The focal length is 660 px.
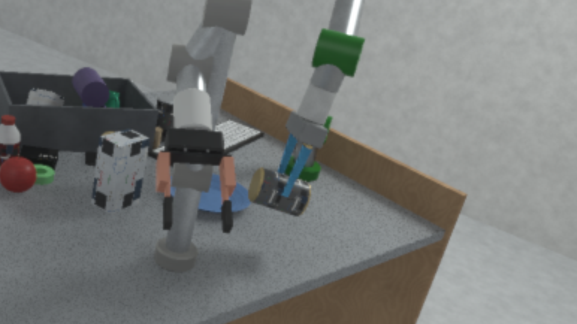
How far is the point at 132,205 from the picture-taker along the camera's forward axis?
1.420 metres

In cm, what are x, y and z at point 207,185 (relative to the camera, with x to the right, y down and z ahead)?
(-14.6, 4.3, 117.1)

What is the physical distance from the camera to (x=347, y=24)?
4.306 feet

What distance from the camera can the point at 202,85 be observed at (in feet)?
3.384

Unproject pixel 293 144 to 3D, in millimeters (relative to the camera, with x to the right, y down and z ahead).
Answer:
(9, -37, 1373)

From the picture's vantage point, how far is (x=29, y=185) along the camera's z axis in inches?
52.47

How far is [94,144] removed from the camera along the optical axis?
5.339 feet

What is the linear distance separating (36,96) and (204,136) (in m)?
0.852

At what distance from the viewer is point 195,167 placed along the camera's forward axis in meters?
1.157

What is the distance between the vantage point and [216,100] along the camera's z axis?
109.7cm

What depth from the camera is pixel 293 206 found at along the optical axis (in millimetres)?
1327

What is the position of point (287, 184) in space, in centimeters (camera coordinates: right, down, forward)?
(-0.3, 4.4, 129.9)

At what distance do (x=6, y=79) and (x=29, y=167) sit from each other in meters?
0.479

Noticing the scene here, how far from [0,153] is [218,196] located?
1.689 ft

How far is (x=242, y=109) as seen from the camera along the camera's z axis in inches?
83.93
